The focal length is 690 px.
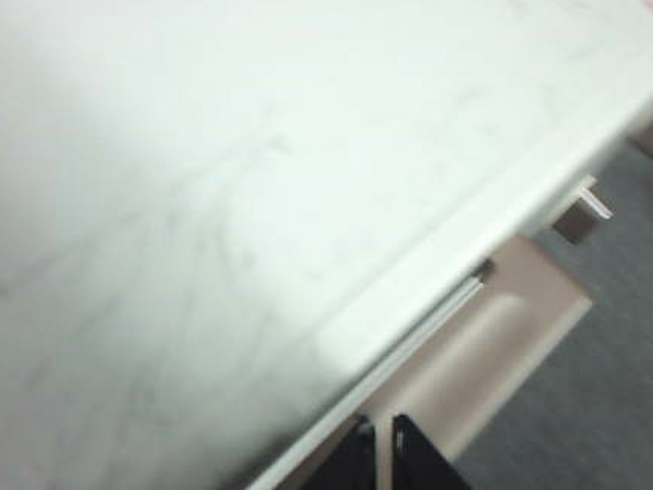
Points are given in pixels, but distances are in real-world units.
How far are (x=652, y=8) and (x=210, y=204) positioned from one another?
0.145 meters

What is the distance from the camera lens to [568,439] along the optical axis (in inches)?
13.91

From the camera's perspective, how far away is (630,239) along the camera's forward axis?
1.374ft

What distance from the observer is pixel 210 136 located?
0.159 metres

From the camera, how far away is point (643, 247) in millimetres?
417

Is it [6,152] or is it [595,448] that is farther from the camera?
[595,448]

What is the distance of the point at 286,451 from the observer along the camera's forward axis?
5.26 inches

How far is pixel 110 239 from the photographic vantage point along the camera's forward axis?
14.4 cm

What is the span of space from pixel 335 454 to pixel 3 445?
2.42 inches

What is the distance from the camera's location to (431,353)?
157mm

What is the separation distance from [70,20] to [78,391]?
8.7cm

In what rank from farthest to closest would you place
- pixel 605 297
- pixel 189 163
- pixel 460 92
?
pixel 605 297, pixel 460 92, pixel 189 163

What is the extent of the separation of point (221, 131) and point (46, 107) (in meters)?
0.036

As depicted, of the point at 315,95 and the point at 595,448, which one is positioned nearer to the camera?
the point at 315,95

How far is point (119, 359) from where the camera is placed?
0.439ft

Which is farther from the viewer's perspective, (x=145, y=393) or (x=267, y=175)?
(x=267, y=175)

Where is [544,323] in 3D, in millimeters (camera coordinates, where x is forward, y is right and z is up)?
(164, 53, -19)

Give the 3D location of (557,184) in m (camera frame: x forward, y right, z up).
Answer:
(0.171, 0.058, 0.015)

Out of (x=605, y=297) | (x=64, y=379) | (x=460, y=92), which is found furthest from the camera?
(x=605, y=297)

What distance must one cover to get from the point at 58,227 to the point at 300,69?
0.067 meters

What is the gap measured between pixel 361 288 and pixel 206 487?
0.050 metres

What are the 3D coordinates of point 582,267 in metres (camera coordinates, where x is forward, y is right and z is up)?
(0.404, 0.153, -0.013)

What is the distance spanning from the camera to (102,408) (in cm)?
13.0
